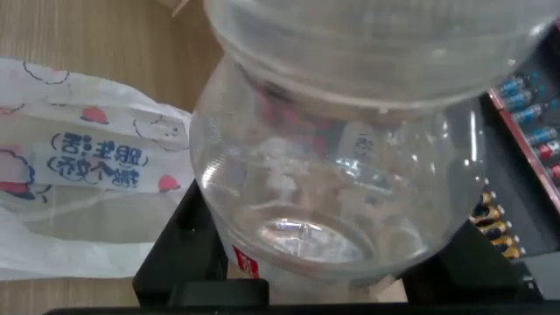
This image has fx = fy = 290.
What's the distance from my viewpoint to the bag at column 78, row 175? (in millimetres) 339 millimetres
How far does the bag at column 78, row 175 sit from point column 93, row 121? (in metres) 0.069 metres
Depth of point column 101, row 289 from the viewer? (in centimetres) 31.0 centimetres
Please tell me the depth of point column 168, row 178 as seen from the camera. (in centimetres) 41.1 centimetres
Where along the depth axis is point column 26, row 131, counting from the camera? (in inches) 12.2 inches
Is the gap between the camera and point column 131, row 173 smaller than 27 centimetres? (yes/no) no
